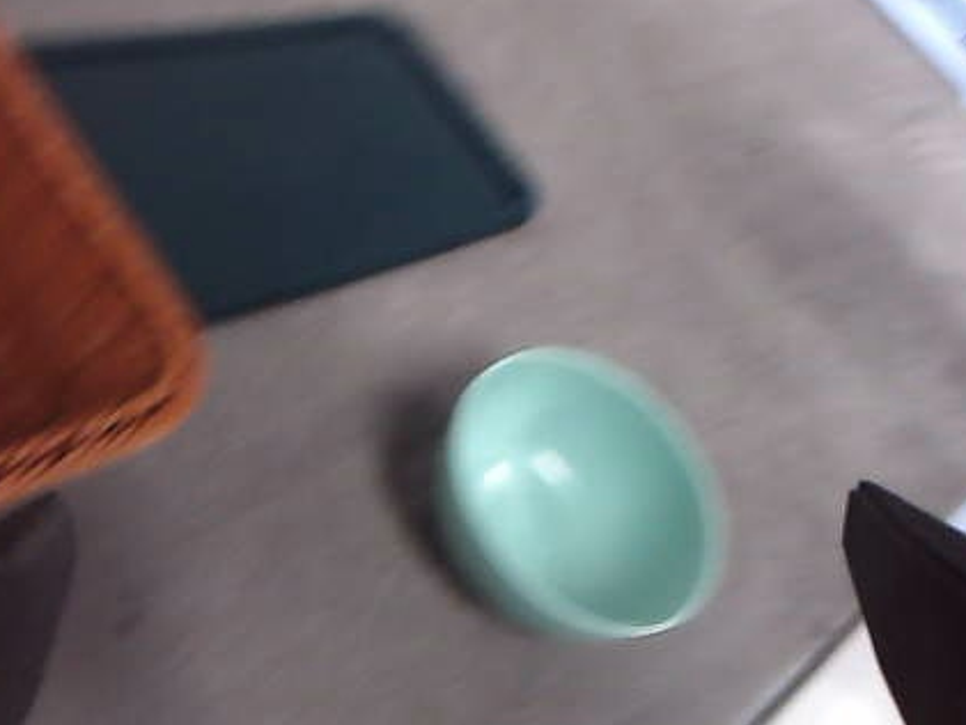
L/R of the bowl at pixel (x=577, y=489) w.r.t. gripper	right
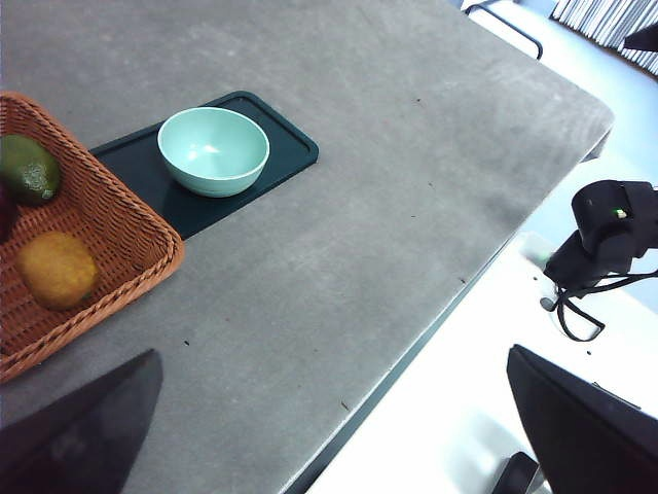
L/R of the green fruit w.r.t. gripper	left
